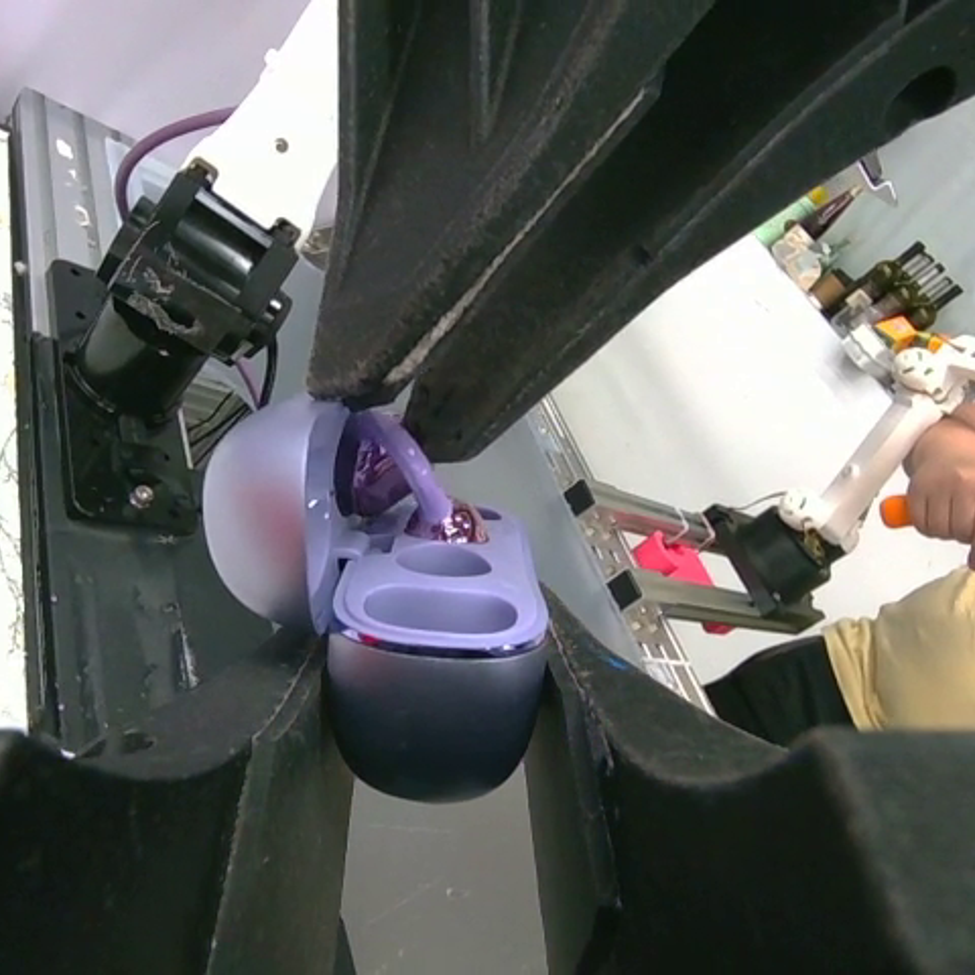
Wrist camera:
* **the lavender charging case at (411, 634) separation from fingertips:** 59 mm
